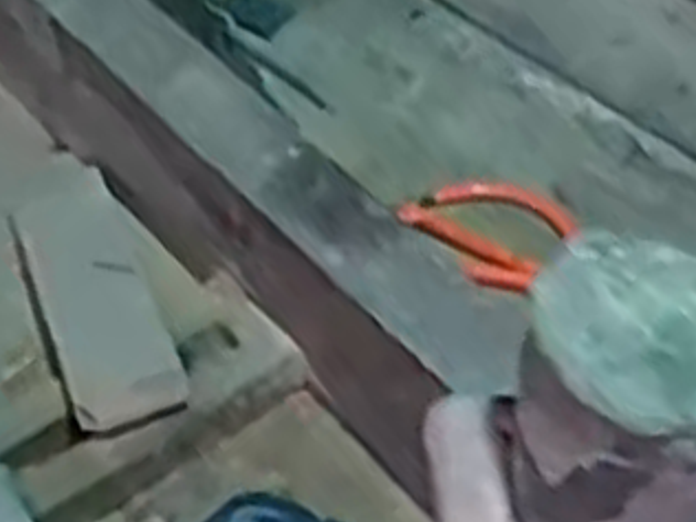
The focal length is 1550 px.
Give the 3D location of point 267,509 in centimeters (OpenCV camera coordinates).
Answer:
(-3.3, 10.1, 63.3)

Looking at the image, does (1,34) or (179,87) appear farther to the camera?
(1,34)

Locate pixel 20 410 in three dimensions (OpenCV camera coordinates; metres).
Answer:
(-0.154, 0.071, 0.731)

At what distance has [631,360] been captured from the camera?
11.40 inches

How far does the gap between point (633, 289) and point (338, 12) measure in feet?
2.129

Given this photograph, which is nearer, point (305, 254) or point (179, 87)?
point (305, 254)

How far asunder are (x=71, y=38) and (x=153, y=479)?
0.218 meters

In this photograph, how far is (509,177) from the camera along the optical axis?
82.2cm

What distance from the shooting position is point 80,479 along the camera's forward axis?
66.5cm

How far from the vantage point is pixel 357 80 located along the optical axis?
88.5 centimetres

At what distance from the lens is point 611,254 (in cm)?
30.7

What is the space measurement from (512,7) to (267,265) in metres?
0.305

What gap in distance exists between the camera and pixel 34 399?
734 mm

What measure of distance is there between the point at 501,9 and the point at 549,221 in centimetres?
18.2

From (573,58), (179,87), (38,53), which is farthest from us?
(573,58)

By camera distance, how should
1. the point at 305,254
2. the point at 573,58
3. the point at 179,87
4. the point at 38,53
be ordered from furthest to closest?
the point at 573,58 > the point at 38,53 > the point at 179,87 > the point at 305,254

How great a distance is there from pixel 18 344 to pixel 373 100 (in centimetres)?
24.8

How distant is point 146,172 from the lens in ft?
2.485

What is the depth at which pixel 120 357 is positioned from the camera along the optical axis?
0.687 meters

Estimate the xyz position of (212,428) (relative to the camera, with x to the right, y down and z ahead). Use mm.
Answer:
(-62, 76, 706)

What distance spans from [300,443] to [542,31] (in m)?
0.322

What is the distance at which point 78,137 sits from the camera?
0.825m

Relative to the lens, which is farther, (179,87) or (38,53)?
(38,53)
